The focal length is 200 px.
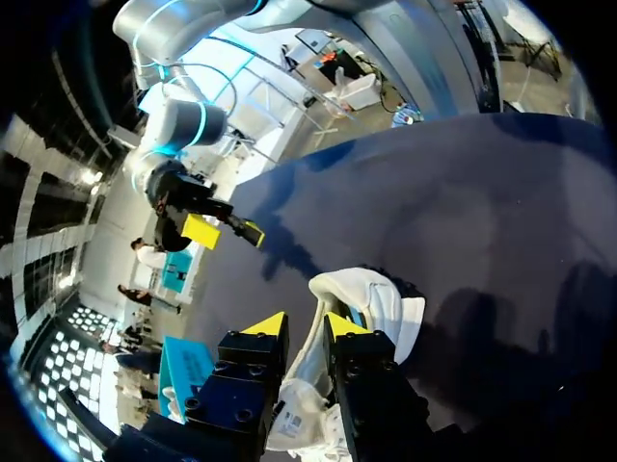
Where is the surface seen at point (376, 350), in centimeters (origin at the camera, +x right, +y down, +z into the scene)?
(2.7, 4.4, 6.6)

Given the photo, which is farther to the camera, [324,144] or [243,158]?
[243,158]

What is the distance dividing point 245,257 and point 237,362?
492 mm

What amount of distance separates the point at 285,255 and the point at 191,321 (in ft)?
2.089

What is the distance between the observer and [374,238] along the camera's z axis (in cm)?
27.2

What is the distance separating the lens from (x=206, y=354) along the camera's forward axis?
1.614ft

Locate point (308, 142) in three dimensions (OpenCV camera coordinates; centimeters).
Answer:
(2.5, -111.3, 226.4)

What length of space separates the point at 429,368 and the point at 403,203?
0.692ft

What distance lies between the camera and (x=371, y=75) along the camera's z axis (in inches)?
60.79

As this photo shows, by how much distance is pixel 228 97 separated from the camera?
2.724 m

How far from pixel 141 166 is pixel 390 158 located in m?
0.443

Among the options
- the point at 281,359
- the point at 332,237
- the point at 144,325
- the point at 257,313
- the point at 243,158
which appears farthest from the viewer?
the point at 144,325

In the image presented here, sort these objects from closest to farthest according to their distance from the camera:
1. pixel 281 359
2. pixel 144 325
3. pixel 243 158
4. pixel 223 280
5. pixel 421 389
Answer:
pixel 281 359
pixel 421 389
pixel 223 280
pixel 243 158
pixel 144 325

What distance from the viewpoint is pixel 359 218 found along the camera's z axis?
0.306 metres

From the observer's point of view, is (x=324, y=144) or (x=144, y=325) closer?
(x=324, y=144)

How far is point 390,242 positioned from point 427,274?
0.069 metres

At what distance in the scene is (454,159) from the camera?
0.698 ft

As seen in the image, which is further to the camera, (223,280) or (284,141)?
(284,141)

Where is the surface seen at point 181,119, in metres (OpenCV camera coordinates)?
(-0.242, -0.225, 0.292)

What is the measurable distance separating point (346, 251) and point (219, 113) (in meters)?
0.394

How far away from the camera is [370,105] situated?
1697 millimetres

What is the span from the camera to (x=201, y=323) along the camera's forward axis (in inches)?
24.32

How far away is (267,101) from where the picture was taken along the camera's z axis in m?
2.664
